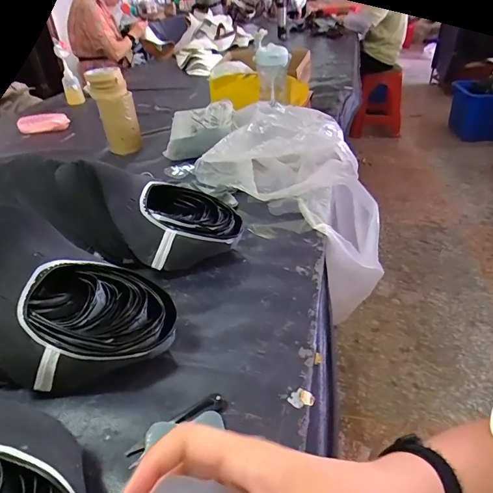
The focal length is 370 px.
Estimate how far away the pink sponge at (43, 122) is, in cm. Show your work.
Edge pixels: (16, 125), (70, 120)
True size: about 17.7 cm
Apparent size = sqrt((70 - 16)^2 + (125 - 120)^2) = 54 px
Depth = focal length * true size / apparent size = 370 * 17.7 / 54 = 121.3 cm
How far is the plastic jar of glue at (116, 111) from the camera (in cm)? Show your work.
Edge pixels: (99, 68), (133, 152)
True size: about 24.3 cm
Apparent size = sqrt((133 - 99)^2 + (152 - 68)^2) = 91 px
Depth = focal length * true size / apparent size = 370 * 24.3 / 91 = 98.8 cm
